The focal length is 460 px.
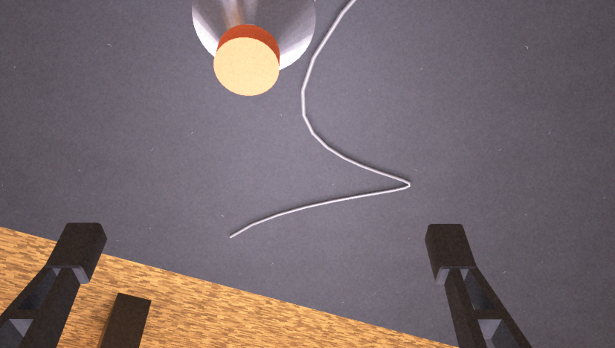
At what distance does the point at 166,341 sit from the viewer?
2480 millimetres

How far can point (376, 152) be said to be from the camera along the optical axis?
18.57 inches

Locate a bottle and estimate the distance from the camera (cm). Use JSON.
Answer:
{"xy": [253, 36], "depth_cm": 20.2}

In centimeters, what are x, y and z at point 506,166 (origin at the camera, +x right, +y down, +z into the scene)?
(21.2, -0.8, 48.7)

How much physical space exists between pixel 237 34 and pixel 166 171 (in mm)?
311

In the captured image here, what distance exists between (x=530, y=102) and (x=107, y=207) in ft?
1.509

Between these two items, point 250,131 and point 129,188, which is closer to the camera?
point 250,131

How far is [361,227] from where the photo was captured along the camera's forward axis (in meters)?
0.550

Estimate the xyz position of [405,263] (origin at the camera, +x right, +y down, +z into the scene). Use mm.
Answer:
(129, 118, 601)

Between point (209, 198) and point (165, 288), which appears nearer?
point (209, 198)

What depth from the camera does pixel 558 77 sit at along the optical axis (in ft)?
1.362

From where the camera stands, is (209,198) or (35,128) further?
(209,198)

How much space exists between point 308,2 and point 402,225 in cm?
36.4

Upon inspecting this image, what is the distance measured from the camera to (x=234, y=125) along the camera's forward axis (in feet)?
1.459

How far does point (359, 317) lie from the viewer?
27.24 inches

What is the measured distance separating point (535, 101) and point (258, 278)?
0.398 m

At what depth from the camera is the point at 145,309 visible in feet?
7.069

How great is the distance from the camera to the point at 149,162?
47.5 centimetres
